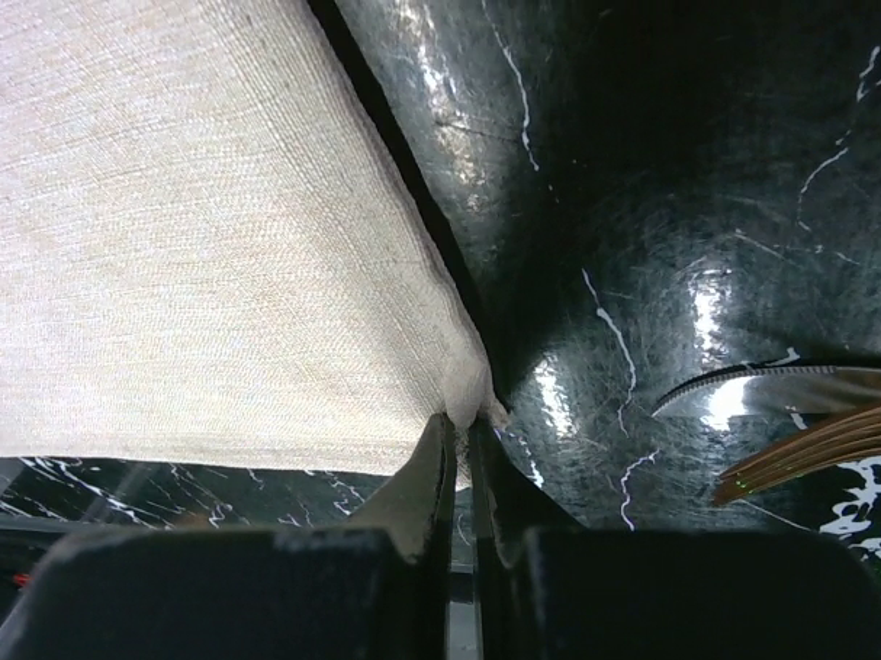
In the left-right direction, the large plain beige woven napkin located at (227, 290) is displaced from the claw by 0.06 m left.
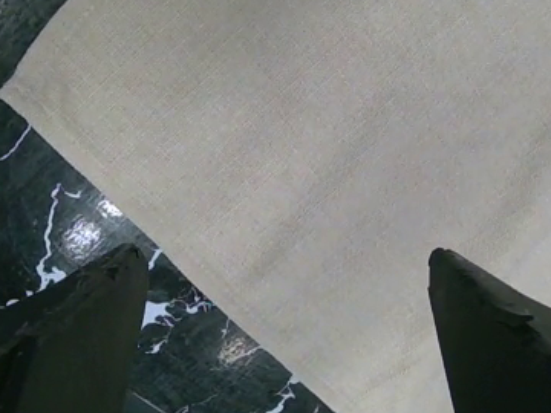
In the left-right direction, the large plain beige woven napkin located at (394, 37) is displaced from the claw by 0.04 m right.
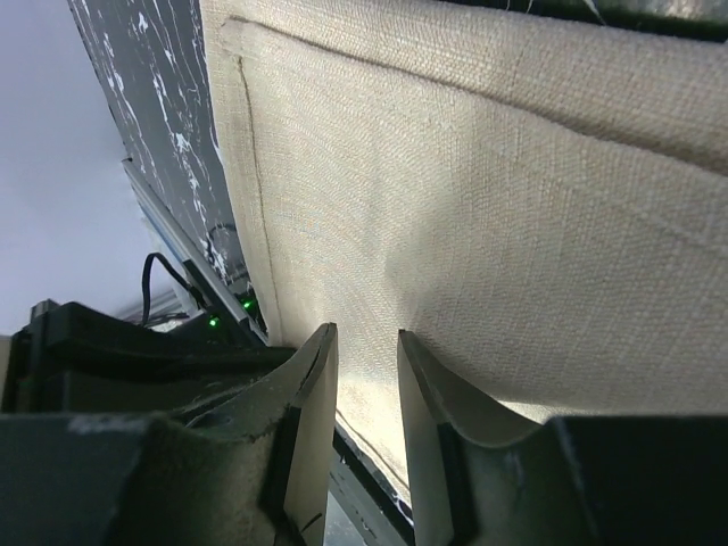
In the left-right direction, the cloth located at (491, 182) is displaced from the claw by 0.03 m right.
